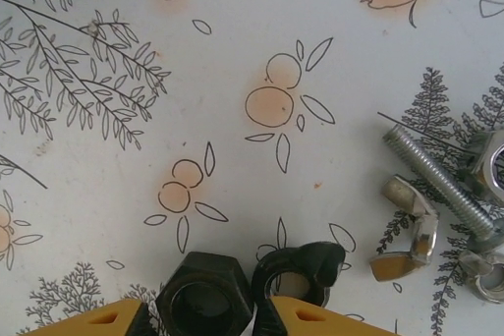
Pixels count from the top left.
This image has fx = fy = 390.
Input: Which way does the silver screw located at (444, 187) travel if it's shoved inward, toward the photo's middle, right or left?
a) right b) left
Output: b
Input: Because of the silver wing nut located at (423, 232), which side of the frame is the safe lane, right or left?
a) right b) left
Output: b
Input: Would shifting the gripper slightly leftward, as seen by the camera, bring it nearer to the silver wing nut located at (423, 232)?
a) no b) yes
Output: a
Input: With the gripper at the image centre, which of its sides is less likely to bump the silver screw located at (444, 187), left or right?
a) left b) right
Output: a
